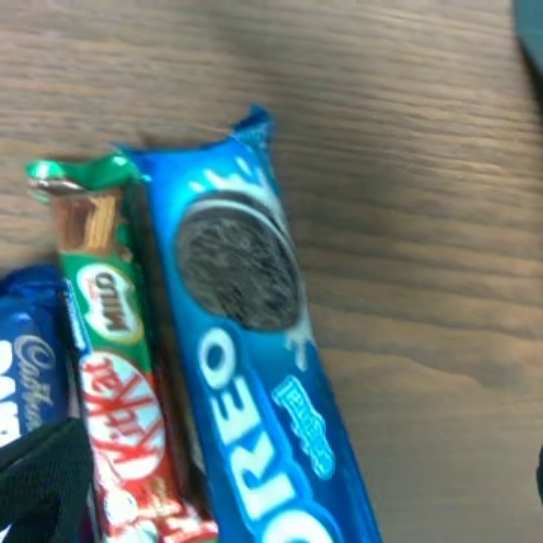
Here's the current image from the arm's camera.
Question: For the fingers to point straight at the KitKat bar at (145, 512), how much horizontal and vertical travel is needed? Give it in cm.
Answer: 5.1 centimetres left, 6.2 centimetres down

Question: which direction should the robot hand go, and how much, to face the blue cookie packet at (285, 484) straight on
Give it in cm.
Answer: 0.7 centimetres left, 4.6 centimetres down

